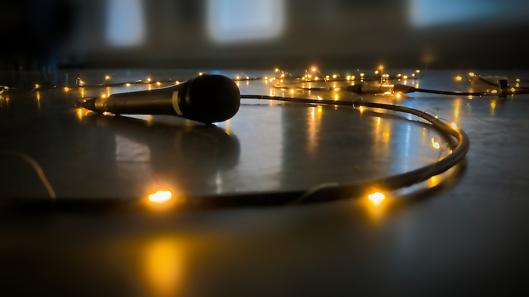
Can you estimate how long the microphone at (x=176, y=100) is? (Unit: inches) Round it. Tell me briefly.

I'd guess 6 inches.

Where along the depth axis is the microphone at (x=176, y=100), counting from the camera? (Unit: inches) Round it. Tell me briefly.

The microphone at (x=176, y=100) sits about 23 inches away.

